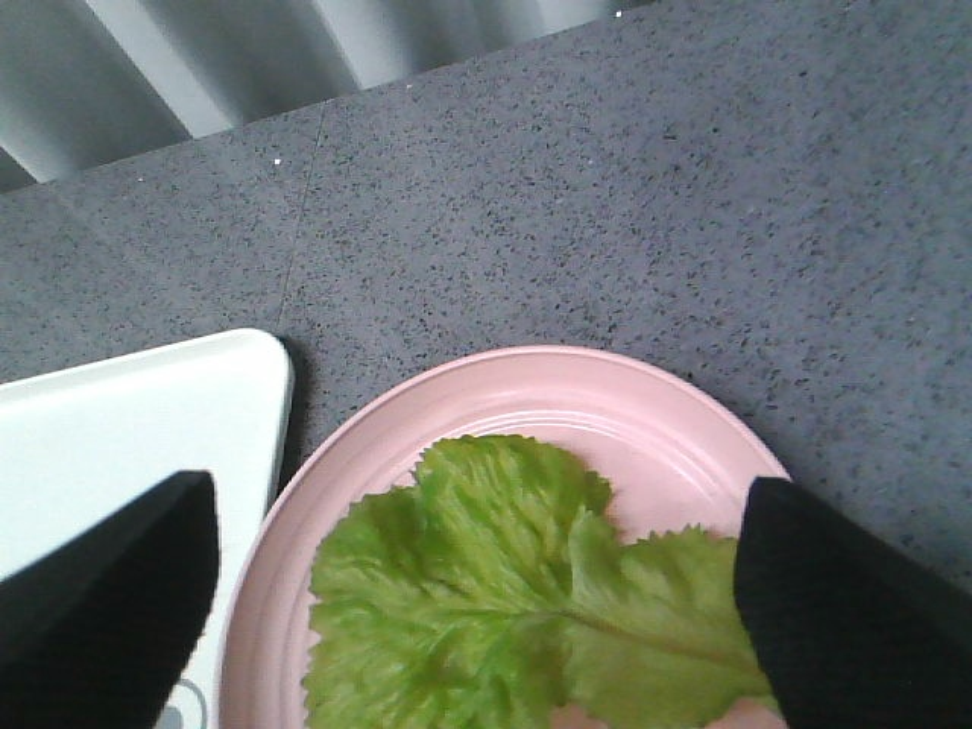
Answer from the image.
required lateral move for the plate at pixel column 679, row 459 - right
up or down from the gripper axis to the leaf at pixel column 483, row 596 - down
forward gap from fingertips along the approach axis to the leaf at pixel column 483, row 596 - 10.2 centimeters
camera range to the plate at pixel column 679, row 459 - 26.4 centimeters
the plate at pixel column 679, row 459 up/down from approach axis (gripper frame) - 6.3 centimeters down
